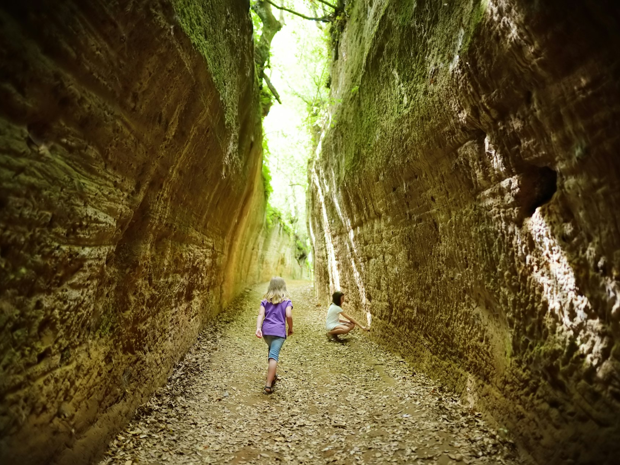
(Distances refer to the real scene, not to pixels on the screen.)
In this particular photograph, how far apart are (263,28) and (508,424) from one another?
11777 millimetres

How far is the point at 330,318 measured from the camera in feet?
29.3

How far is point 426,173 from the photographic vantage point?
5426 mm

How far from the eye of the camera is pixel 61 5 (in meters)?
2.66

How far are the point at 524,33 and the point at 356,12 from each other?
27.6 ft

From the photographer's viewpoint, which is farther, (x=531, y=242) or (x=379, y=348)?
(x=379, y=348)

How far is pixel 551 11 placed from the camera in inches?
108

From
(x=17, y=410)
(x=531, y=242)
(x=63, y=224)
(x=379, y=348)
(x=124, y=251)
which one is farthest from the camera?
(x=379, y=348)

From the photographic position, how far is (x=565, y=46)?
2758mm

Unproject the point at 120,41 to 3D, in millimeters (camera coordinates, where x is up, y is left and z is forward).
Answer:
(1796, 1787, 3246)

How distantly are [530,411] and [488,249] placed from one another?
1.76 m

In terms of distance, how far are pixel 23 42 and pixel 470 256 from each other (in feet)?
16.4

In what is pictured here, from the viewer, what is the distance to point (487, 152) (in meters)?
4.05

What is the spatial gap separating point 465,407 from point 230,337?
5868 mm

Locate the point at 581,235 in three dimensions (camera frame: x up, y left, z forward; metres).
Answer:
(-0.03, -2.31, 2.99)

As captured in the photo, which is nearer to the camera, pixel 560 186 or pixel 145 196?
pixel 560 186

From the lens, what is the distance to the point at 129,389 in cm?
437

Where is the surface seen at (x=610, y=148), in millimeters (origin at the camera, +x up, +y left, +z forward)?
(622, -2225, 2602)

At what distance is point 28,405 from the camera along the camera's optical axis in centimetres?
266

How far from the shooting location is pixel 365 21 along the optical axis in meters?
8.77

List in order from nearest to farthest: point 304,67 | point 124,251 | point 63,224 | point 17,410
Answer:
point 17,410 → point 63,224 → point 124,251 → point 304,67

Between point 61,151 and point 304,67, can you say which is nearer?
point 61,151

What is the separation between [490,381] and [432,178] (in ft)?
9.37
